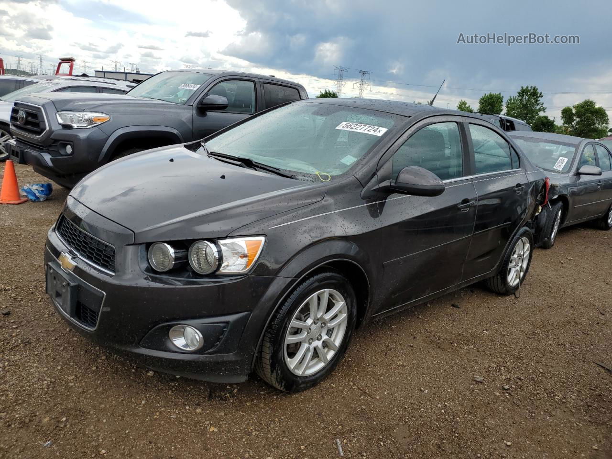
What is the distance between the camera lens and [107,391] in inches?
105

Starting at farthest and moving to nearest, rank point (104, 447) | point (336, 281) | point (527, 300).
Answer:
point (527, 300) → point (336, 281) → point (104, 447)

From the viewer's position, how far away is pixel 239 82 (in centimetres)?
691

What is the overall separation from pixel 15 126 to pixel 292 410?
5.44 meters

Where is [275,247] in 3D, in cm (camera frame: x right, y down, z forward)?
(-16, 9, 249)

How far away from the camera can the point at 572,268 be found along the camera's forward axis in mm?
6109

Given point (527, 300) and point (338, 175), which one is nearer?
point (338, 175)

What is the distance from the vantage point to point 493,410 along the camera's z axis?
9.71 ft

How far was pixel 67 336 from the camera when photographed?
316 cm

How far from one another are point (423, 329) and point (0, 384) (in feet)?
9.39

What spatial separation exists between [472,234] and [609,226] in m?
6.33

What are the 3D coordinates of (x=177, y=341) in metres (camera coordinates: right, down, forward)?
(-0.63, 0.55, 2.44)

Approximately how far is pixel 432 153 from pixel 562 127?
74.2m

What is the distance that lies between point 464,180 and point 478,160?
0.33 m

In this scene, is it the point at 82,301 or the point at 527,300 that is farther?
the point at 527,300

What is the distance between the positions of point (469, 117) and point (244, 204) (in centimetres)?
237

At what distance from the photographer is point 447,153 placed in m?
3.70

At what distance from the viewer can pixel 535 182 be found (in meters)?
4.68

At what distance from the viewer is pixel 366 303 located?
310 centimetres

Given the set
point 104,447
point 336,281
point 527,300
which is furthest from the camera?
point 527,300

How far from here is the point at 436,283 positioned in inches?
144

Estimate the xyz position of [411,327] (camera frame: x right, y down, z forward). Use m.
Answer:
(0.84, 0.78, 3.91)

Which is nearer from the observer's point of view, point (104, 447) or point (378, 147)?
point (104, 447)
